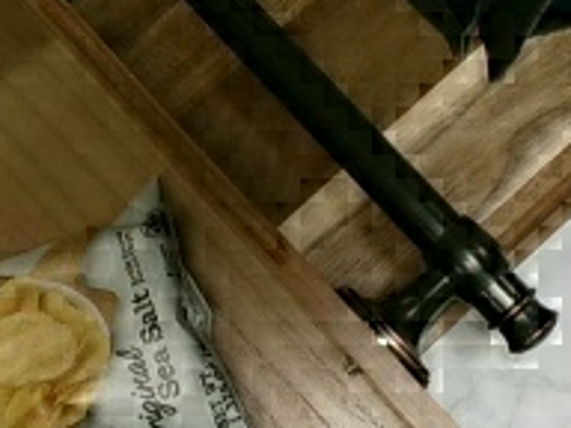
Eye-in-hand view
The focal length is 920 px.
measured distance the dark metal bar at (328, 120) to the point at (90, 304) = 12 centimeters
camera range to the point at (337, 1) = 45 centimeters
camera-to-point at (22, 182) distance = 43 centimeters
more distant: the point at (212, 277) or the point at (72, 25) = The point at (212, 277)
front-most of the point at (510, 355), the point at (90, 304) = The point at (90, 304)
